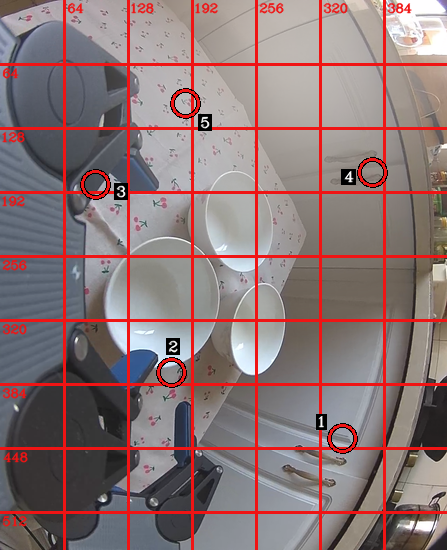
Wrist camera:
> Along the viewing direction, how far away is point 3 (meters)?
0.067 m
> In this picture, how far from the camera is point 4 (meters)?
0.509 m
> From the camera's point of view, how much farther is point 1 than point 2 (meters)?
0.200 m
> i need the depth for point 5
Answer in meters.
0.270 m
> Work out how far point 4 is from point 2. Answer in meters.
0.612 m
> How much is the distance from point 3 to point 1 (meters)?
0.675 m
